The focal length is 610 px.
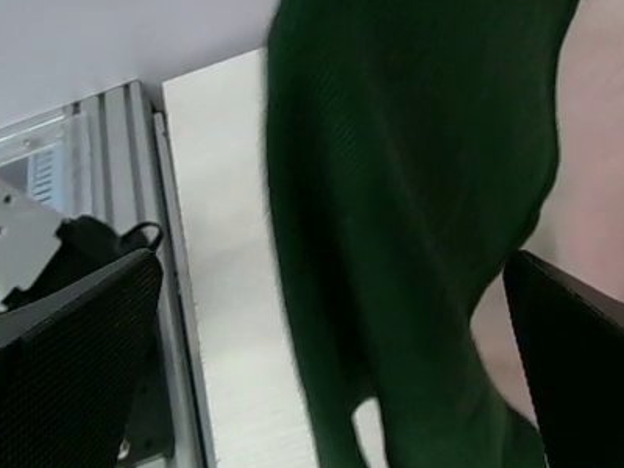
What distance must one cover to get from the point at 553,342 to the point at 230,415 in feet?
1.183

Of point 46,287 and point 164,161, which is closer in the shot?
point 46,287

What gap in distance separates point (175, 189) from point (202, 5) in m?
0.198

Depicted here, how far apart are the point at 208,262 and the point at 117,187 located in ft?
0.455

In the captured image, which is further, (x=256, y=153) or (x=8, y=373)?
(x=256, y=153)

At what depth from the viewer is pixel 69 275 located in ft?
1.225

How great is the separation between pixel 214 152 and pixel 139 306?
466 mm

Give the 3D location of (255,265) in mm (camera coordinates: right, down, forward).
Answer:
(-47, 26, 510)

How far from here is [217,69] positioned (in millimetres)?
660

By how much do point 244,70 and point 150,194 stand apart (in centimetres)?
17.4

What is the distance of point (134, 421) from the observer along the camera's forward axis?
0.449m

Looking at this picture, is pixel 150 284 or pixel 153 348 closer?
pixel 150 284

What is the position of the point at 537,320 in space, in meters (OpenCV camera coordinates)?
(0.047, 0.018, 0.128)

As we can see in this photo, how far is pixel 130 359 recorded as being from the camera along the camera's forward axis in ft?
0.443

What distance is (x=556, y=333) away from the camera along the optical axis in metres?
0.117

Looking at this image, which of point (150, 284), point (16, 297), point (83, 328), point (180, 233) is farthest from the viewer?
point (180, 233)

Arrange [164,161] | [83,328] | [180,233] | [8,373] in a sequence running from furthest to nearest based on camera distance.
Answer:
[164,161] > [180,233] > [83,328] > [8,373]

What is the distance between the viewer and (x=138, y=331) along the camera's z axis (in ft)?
0.457

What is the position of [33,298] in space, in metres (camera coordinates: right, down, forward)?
(-0.160, 0.037, 0.360)

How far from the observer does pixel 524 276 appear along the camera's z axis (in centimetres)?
13.6

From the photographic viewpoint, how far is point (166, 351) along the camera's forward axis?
1.580 feet

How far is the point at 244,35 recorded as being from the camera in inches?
26.24

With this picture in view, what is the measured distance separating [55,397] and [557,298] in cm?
9.0
